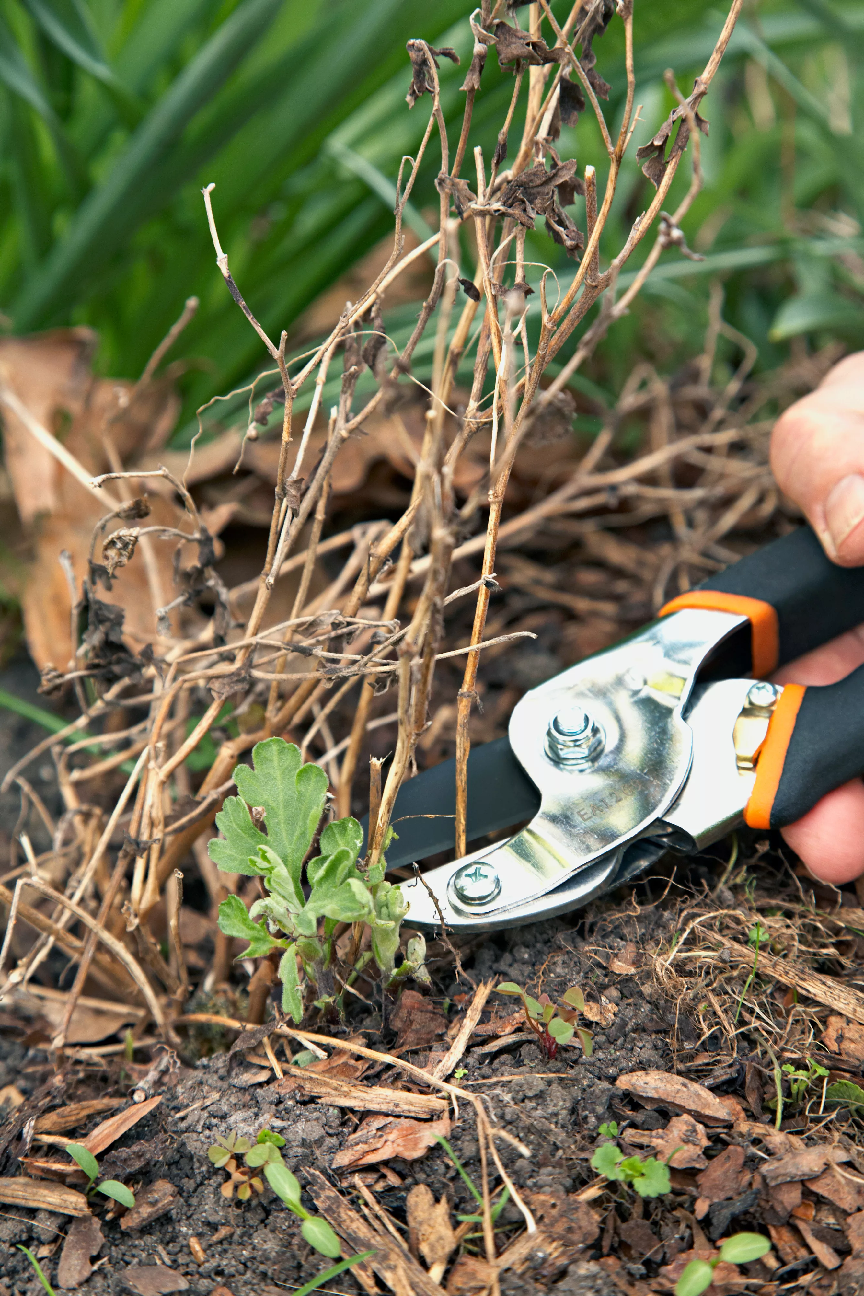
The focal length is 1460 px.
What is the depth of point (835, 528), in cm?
33.2
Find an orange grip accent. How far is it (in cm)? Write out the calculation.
Pixel: (774, 757)
Edge pixels: (753, 827), (794, 685)
Apparent size = √((794 - 753)² + (827 - 685)²) = 148 px
Real size ≈ 3.1 cm
Distance from the camera = focal length × real size / apparent size = 1460 × 3.1 / 148 = 30.6 cm
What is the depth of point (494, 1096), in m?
0.275
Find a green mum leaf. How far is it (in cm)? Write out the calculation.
Pixel: (284, 799)
Edge pixels: (270, 738), (301, 902)
Apparent size = √((301 - 270)² + (902 - 738)²) = 167 px
Real size ≈ 3.2 cm
Distance from the camera = focal length × real size / apparent size = 1460 × 3.2 / 167 = 28.0 cm
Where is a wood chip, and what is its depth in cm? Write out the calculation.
Pixel: (363, 1095)
Edge pixels: (280, 1081), (446, 1110)
Apparent size = √((446 - 280)² + (1110 - 1081)²) = 169 px
Real size ≈ 3.2 cm
Distance from the camera = focal length × real size / apparent size = 1460 × 3.2 / 169 = 27.6 cm
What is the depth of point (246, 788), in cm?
28.1
